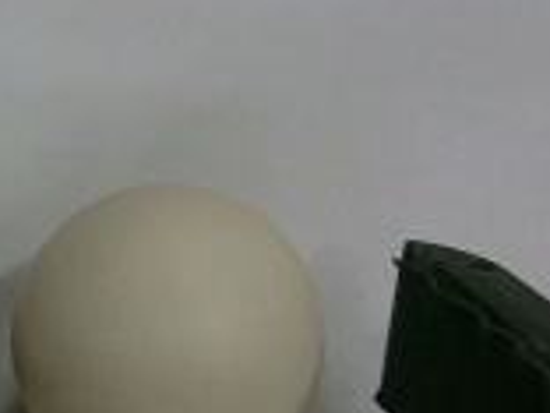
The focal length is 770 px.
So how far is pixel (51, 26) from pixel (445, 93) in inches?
Around 3.2 inches
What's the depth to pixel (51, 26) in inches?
Around 5.9 inches
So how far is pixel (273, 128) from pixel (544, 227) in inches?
Around 2.1 inches
